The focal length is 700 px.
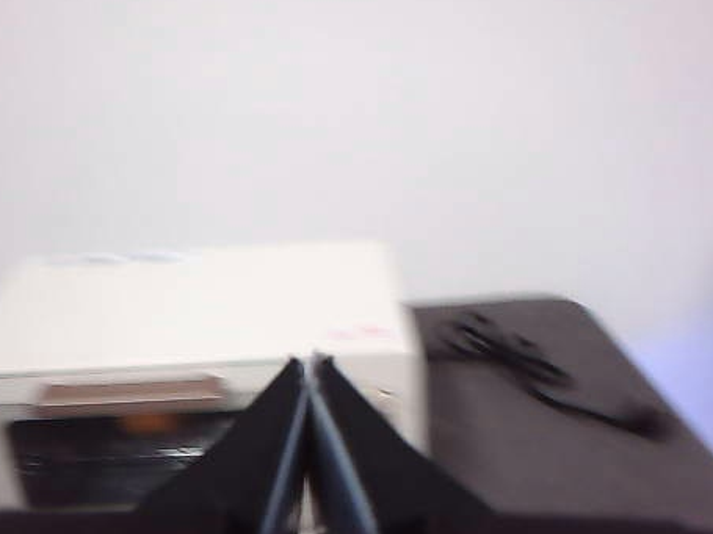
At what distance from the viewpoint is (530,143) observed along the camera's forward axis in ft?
3.079

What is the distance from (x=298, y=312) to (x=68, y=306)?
200mm

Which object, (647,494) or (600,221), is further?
(600,221)

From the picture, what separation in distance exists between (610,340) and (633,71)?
0.344 m

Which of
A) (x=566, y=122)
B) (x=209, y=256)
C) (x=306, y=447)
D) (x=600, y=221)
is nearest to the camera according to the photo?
(x=306, y=447)

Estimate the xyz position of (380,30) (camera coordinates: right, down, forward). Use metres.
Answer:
(0.029, -0.288, 0.851)

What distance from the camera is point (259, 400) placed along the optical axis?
11.1 centimetres

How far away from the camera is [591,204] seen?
989 mm

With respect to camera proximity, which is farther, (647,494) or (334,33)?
(334,33)

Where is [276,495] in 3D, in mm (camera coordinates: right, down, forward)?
(-10, 28, 89)

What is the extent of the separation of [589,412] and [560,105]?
38.8 cm

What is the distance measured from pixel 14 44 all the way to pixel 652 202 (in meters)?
0.848

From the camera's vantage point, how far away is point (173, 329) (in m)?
0.559

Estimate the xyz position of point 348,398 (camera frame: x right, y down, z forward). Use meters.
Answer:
(-0.001, 0.021, 0.113)

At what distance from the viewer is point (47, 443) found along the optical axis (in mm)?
548

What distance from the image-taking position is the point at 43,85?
0.828 m

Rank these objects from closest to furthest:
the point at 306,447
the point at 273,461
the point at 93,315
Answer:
1. the point at 273,461
2. the point at 306,447
3. the point at 93,315

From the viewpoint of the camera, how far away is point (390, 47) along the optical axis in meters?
0.862

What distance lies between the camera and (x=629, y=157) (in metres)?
0.963

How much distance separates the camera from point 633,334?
3.593 ft

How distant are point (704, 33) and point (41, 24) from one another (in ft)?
2.647

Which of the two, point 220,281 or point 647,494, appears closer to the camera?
point 220,281

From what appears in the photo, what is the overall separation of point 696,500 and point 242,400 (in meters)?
0.438
